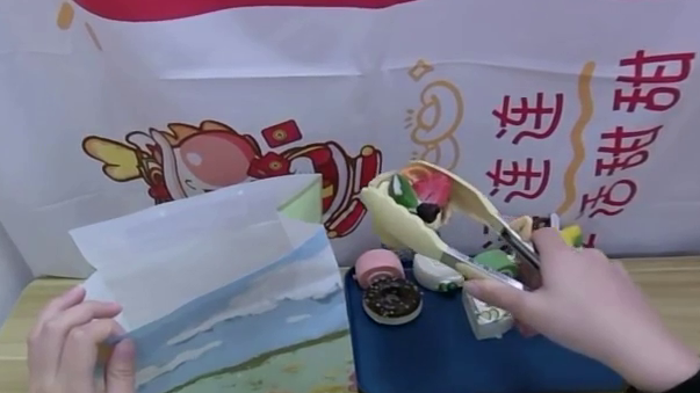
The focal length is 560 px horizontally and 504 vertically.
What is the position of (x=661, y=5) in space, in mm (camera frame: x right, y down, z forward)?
(269, -183, 535)

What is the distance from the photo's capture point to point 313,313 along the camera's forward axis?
449 millimetres

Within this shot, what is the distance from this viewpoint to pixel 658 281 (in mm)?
714

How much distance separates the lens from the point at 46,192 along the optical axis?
686 mm

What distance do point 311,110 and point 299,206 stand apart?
166mm

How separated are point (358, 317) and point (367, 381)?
0.10 metres

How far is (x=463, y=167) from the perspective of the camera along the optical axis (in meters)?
0.68

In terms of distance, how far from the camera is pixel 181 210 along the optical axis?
447 mm

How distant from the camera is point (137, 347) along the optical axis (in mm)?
360

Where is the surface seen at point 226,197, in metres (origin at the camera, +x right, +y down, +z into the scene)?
(-0.104, 0.001, 0.462)

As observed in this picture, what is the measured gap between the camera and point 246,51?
533mm

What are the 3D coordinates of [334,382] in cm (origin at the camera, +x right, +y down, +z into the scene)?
(-1.5, 19.6, 51.5)

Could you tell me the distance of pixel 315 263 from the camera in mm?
407

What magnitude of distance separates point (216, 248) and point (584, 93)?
402 mm

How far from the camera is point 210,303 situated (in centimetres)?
38.3
